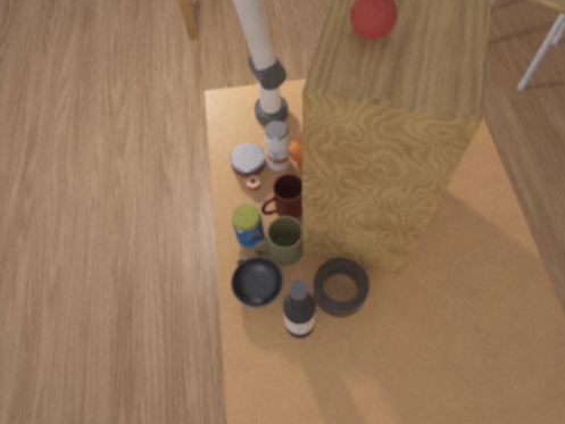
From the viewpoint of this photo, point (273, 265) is 99.3 centimetres away.
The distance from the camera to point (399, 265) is 95.3 centimetres.
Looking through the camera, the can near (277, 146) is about 103.7 centimetres away.
